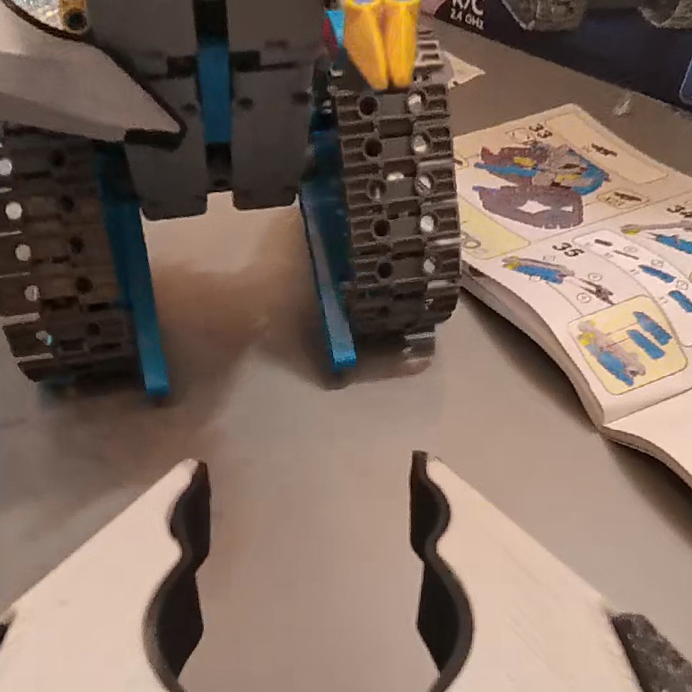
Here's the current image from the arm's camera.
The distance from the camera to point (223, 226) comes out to 339 mm.
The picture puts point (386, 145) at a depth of 256 mm.
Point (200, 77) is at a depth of 214 mm.
